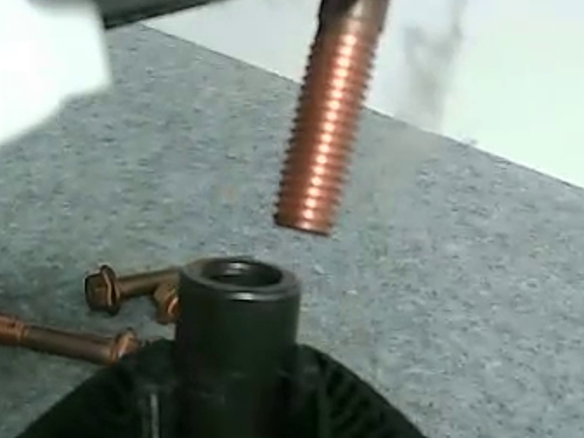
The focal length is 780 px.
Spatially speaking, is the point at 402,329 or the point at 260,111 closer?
the point at 402,329

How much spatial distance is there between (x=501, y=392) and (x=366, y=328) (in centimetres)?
5.9

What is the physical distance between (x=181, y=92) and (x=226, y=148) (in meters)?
0.079

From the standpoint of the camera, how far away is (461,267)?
376mm

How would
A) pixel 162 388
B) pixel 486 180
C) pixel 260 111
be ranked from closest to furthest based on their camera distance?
1. pixel 162 388
2. pixel 486 180
3. pixel 260 111

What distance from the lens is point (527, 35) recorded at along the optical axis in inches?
17.65

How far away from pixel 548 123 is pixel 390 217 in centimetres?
12.4

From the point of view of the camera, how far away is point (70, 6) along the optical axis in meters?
0.060

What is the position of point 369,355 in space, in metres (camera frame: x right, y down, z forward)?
(0.031, 0.055, 0.314)

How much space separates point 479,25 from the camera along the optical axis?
0.461m

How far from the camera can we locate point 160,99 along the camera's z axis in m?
0.493

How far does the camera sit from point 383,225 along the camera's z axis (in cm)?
39.8

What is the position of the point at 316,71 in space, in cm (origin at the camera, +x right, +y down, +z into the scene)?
(0.3, -2.1, 10.9)

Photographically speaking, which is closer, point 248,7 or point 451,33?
point 451,33

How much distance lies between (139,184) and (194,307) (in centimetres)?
29.7

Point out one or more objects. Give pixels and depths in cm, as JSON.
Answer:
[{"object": "black cylindrical sleeve", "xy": [224, 380], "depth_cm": 11.4}]

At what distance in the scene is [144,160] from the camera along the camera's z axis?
0.426 meters

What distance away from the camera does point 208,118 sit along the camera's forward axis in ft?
1.572
